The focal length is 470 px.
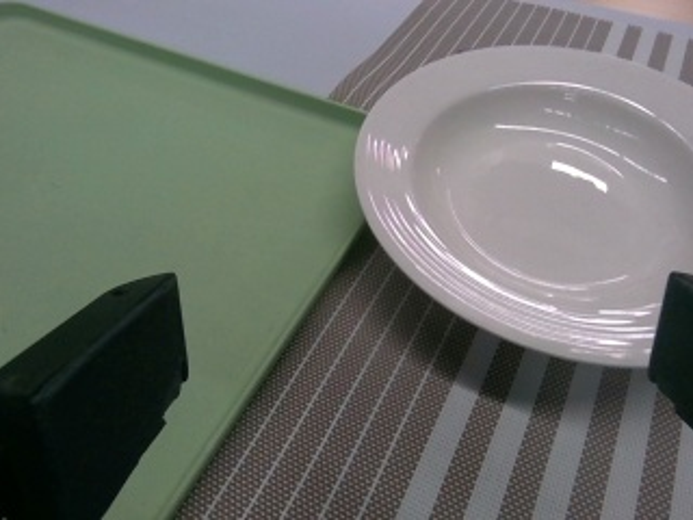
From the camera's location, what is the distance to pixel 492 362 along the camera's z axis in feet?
0.68

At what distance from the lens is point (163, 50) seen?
1.134 feet

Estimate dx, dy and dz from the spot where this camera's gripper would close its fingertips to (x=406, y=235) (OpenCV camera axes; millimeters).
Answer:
(12, -18, 102)

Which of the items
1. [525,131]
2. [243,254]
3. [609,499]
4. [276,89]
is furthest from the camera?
[276,89]

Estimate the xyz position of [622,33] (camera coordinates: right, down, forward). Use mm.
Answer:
(218, -178, 357)

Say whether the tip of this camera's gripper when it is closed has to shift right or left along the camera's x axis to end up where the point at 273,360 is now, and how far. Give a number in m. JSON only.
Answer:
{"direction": "left", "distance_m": 0.046}

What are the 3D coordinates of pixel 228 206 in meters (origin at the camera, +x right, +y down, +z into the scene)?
(-0.066, -0.030, 0.268)

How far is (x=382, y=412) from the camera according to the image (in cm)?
19.8

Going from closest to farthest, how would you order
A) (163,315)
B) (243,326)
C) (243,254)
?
(163,315) < (243,326) < (243,254)

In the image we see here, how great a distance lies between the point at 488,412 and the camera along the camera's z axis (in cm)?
19.6

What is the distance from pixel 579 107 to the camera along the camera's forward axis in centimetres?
27.5

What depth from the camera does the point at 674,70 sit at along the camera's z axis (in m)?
0.33

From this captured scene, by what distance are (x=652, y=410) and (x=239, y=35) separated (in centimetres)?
36.9

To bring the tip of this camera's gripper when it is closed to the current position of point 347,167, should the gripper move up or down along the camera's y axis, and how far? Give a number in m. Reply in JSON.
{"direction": "up", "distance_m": 0.062}

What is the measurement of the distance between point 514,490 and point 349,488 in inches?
2.50

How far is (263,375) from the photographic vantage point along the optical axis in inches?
7.97

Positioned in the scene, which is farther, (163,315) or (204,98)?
(204,98)

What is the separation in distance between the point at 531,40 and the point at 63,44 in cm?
36.0

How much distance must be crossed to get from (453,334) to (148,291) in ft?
0.53

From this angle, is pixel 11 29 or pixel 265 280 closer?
pixel 265 280

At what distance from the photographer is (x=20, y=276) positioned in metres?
0.25

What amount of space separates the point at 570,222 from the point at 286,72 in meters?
0.22

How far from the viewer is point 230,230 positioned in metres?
0.26

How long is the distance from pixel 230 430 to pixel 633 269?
0.662 ft

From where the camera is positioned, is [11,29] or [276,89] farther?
[11,29]

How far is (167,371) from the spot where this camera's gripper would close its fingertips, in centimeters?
5.5

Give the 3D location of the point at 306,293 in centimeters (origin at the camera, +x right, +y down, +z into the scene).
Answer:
(-1.9, 1.7, 23.3)
